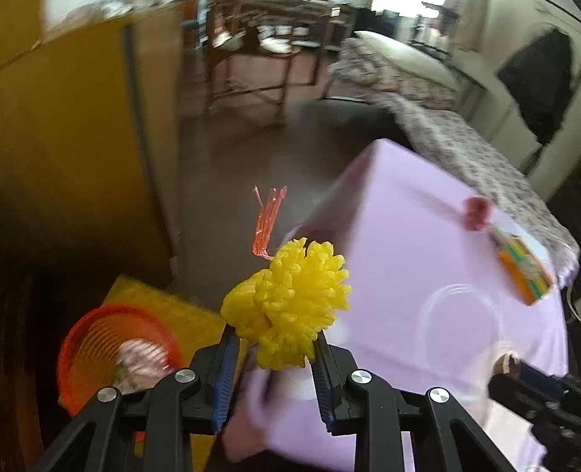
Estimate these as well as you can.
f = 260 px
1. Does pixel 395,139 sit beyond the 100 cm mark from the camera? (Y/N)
Y
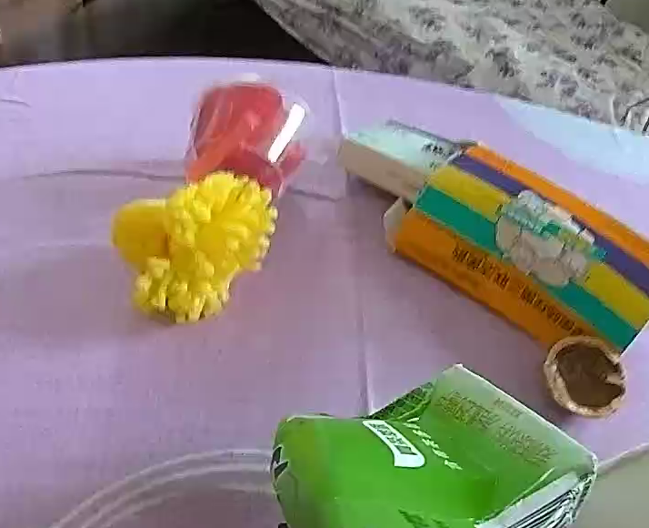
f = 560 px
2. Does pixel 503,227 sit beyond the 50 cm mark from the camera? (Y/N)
N
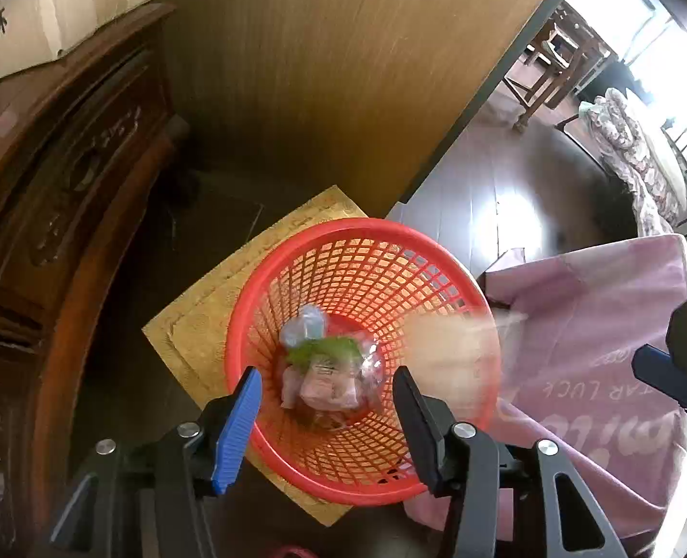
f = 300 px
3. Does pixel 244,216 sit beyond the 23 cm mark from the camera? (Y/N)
Y
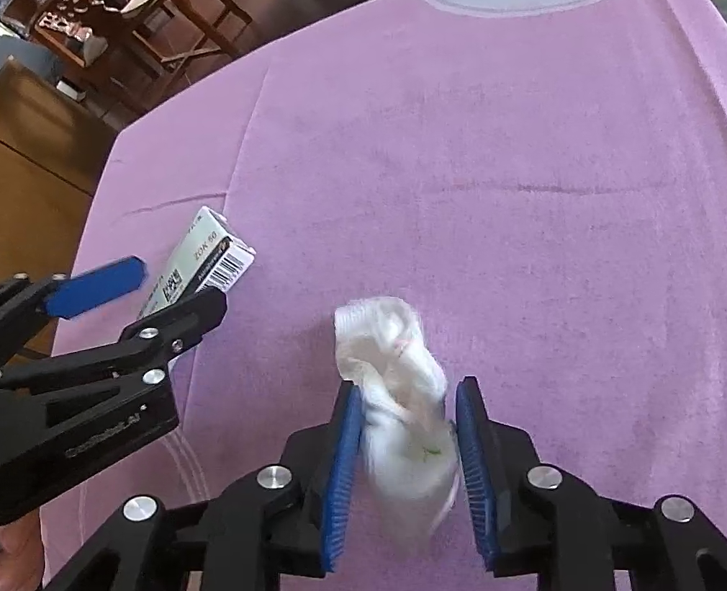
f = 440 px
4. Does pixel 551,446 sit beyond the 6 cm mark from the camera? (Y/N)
Y
